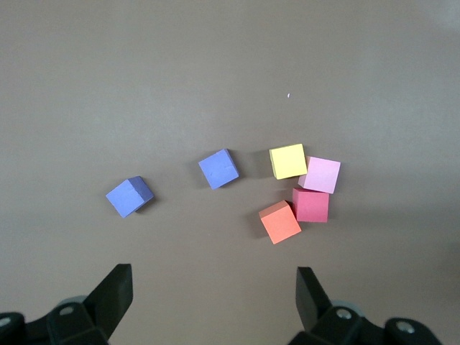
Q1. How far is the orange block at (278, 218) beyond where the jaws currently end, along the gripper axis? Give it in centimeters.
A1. 38.5 cm

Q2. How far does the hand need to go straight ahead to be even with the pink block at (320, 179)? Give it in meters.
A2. 0.381 m

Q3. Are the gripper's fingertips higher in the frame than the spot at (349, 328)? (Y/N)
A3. Y

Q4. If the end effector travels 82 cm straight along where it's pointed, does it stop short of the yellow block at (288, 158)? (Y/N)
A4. N

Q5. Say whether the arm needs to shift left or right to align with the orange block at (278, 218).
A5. right

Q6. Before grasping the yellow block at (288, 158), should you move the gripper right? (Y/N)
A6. Y

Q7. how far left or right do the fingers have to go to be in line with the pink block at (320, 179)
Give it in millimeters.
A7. right by 181 mm

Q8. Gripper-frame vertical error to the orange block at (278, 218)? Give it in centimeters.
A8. down by 5.8 cm

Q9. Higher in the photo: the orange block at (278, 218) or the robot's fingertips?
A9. the orange block at (278, 218)

